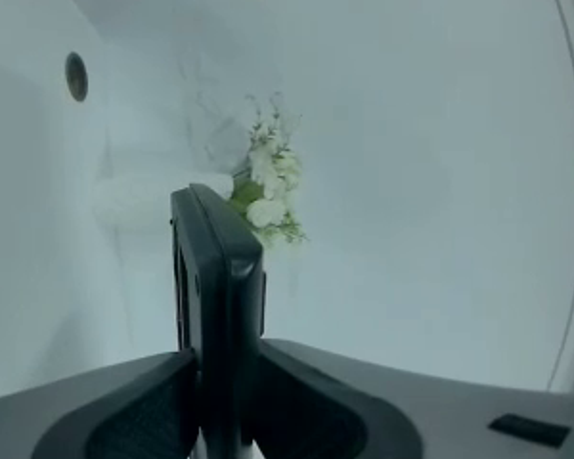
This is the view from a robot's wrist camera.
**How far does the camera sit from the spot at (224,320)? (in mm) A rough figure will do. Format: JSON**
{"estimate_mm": 84}

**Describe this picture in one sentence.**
A dark gripper is seen in front of a pale scene with a bunch of white flowers and green leaves in what looks like a white vase, which appears sideways.

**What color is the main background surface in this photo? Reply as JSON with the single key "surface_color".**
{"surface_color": "white"}

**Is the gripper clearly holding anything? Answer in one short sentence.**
No, nothing can clearly be seen in its grip.

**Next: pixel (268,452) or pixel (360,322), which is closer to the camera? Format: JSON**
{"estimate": "pixel (268,452)"}

